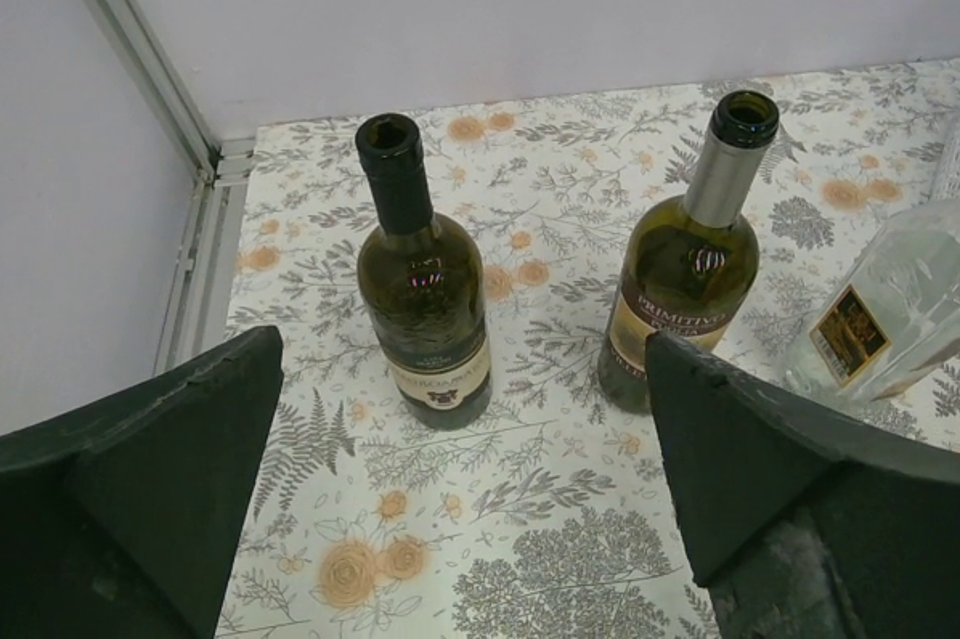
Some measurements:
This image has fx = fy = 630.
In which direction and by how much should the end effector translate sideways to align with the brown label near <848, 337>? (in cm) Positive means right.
25.5
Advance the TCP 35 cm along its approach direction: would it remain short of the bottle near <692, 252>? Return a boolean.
False
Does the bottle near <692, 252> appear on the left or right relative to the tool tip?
right
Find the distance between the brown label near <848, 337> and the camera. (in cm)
41.5
